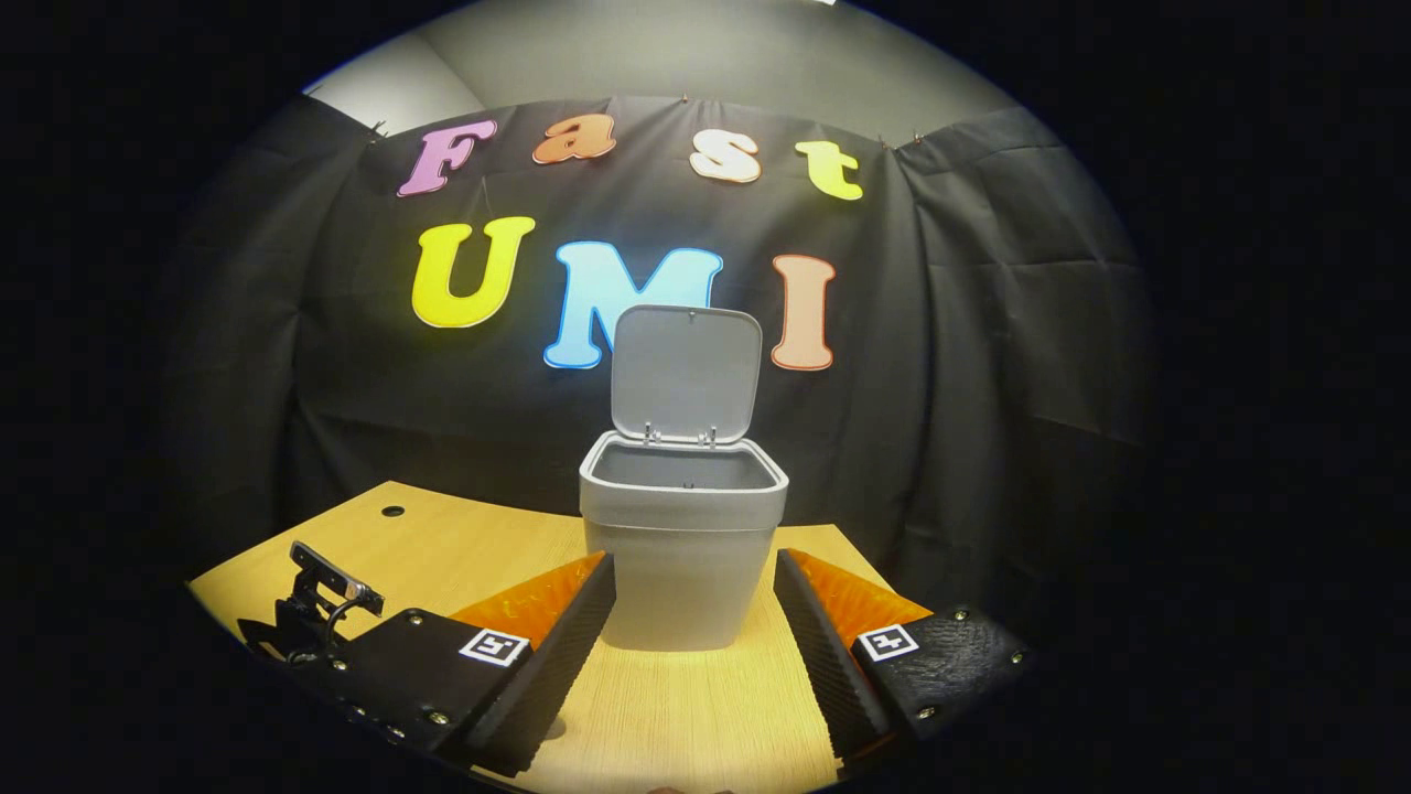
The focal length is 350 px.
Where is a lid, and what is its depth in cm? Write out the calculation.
Location: (684, 345)
Edges: (612, 368), (756, 379)
Size in pixels = √((756 - 612)² + (379 - 368)²) = 144 px
True size ≈ 19.7 cm
Depth = focal length · true size / size in pixels = 350 · 19.7 / 144 = 47.9 cm
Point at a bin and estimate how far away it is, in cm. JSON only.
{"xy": [698, 508], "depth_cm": 28.5}
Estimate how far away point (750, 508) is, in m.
0.295
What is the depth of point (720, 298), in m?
0.700
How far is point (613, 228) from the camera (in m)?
0.640
